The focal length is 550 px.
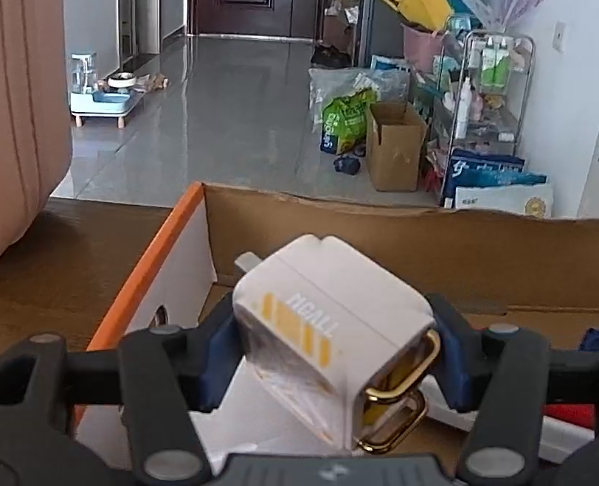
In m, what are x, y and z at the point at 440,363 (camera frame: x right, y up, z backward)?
(0.031, -0.027, -0.118)

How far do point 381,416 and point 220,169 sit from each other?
2.21m

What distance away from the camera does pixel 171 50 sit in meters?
3.87

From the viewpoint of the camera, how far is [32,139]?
32.2 centimetres

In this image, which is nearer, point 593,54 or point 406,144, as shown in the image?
point 593,54

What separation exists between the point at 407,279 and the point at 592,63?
127.8 cm

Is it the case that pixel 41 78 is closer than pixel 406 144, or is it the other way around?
pixel 41 78

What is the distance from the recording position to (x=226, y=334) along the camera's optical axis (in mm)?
125

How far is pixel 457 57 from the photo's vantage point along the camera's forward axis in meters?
1.76

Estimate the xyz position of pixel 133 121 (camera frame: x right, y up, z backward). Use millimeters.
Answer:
(-856, 602, -2682)

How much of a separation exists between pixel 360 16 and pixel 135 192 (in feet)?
5.04

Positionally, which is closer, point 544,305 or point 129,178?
point 544,305

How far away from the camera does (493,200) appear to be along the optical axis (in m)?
1.52

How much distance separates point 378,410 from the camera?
0.407 feet

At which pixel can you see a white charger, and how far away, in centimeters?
[333,327], 12.0 centimeters

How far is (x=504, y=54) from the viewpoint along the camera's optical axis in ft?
5.11

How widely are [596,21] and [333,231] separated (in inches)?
52.01

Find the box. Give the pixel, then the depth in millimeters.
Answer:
(488,261), 311 millimeters

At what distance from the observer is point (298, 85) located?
3293 millimetres
